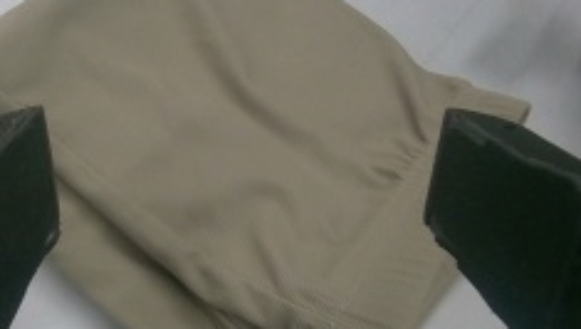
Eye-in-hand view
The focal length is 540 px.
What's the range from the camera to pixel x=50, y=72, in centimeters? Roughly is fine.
18 cm
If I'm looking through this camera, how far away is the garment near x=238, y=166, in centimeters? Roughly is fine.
19 cm
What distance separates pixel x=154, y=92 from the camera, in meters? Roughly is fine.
0.19 m
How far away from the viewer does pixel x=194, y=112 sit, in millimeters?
198 mm
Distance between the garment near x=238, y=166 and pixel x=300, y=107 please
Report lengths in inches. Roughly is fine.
2 in
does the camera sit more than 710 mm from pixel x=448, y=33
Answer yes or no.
no
